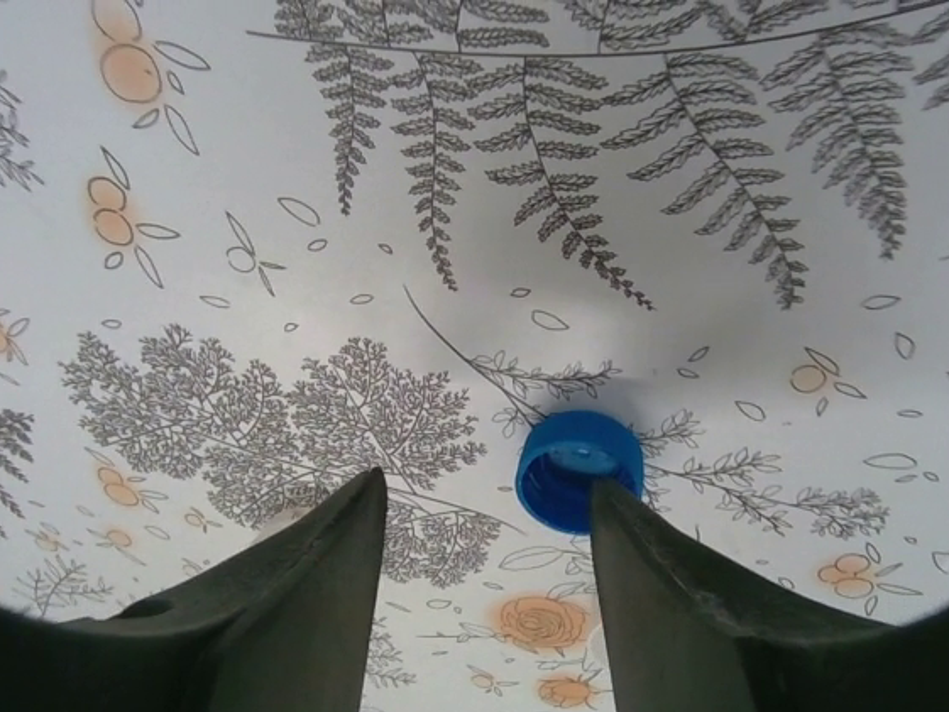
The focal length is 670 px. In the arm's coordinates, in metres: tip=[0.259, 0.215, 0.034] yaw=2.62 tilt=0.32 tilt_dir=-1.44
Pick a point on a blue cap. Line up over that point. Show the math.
Blue cap: at (575, 449)
Spot straight below the gripper: (506, 423)
Error right in the image ≈ 0.019 m
Error up in the image ≈ 0.002 m
Image right, in the arm's axes = (cos(yaw), sin(yaw)) = (cos(2.62), sin(2.62)) = (-0.867, 0.498)
Image up, in the arm's axes = (-sin(yaw), cos(yaw)) = (-0.498, -0.867)
Move = error right · image right + error up · image up = 0.019 · (-0.867, 0.498) + 0.002 · (-0.498, -0.867) = (-0.017, 0.008) m
New position = tip + move = (0.259, 0.215) + (-0.017, 0.008) = (0.242, 0.223) m
Distance to move = √((-0.017)² + 0.008²) = 0.019 m
Lined up before moving (within 0.02 m)? 0.019 < 0.02, so yes
